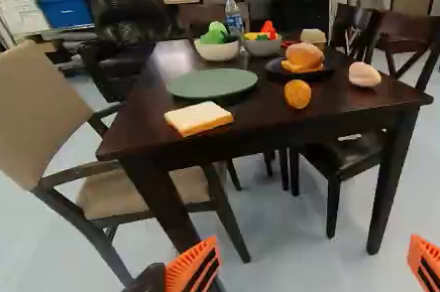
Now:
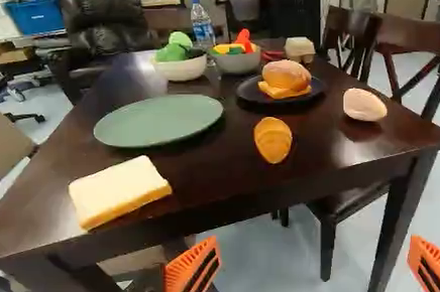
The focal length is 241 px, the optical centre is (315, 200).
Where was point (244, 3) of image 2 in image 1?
[258, 2]
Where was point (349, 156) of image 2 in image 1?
[352, 107]
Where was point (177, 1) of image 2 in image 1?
[196, 0]
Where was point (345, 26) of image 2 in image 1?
[351, 21]
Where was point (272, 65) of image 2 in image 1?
[294, 46]
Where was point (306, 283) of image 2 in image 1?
[313, 239]
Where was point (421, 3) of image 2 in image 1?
[426, 4]
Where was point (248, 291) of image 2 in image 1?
[265, 244]
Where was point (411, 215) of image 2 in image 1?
[400, 167]
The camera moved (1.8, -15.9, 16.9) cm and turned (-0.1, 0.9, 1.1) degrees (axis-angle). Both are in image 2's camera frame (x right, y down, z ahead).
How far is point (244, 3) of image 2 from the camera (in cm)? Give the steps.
Same point in image 1: (258, 2)
Lens distortion: too large to triangulate
Estimated depth: about 298.5 cm
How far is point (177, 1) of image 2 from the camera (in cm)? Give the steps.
Same point in image 1: (196, 0)
Lens distortion: too large to triangulate
Estimated depth: about 291.9 cm
